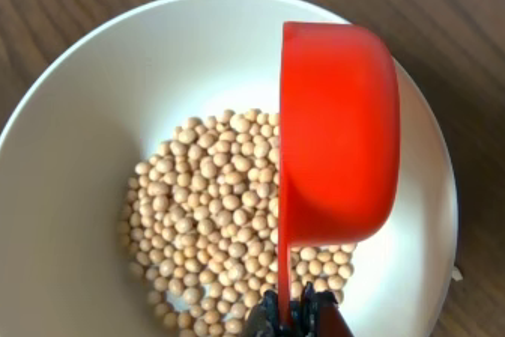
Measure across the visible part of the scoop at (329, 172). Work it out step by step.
Real span ≈ 2.6 cm
Edges: (280, 172), (397, 173)
Span in pixels = √((397 − 280)² + (173 − 172)²) = 117 px
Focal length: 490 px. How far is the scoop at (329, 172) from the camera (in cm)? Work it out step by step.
Distance from the camera = focal length × real span ÷ span in pixels = 490 × 2.6 ÷ 117 = 10.9 cm
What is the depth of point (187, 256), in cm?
21.9
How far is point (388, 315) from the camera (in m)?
0.176
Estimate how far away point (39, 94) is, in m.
0.186
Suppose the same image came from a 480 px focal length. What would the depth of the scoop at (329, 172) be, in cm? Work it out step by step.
Distance from the camera = focal length × real span ÷ span in pixels = 480 × 2.6 ÷ 117 = 10.7 cm
